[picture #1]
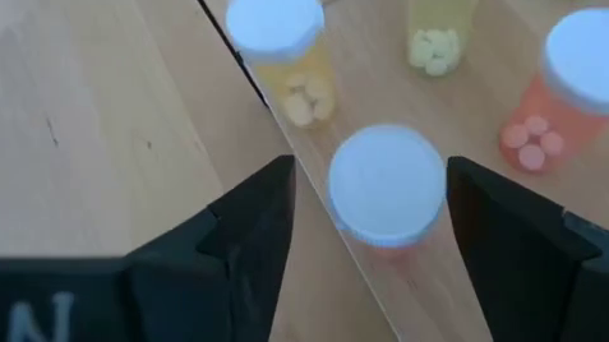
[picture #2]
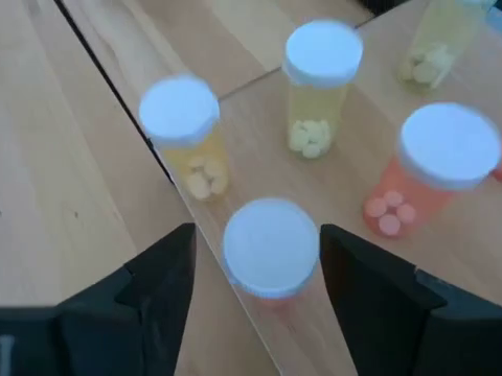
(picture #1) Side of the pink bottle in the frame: right.
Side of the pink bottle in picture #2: right.
